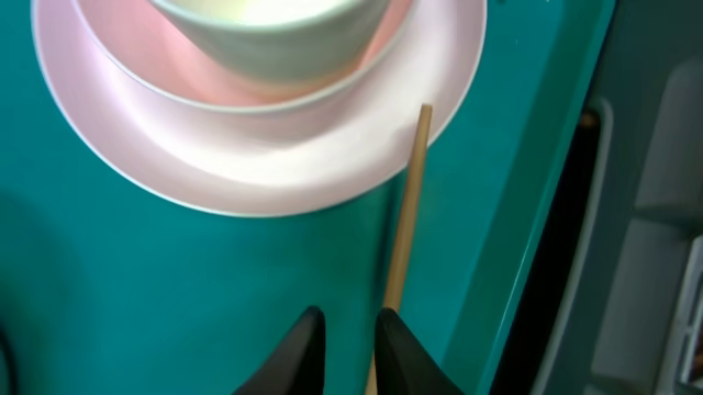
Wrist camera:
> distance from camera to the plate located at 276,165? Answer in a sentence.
From the lens, the plate located at 276,165 is about 158 mm away.
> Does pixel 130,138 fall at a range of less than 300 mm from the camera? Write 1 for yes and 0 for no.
1
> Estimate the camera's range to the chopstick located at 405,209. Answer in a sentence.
From the viewpoint of this photo, the chopstick located at 405,209 is 135 mm away.
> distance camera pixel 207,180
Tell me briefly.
From the lens, pixel 207,180 is about 150 mm away.
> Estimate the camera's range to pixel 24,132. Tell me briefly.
The image puts pixel 24,132 at a depth of 160 mm.
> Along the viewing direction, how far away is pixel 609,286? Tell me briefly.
Pixel 609,286 lies at roughly 111 mm from the camera.
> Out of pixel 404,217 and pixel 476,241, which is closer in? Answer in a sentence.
Checking pixel 404,217 against pixel 476,241, the one with less depth is pixel 404,217.
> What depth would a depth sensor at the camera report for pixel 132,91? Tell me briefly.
Along the camera's viewing axis, pixel 132,91 is 150 mm out.
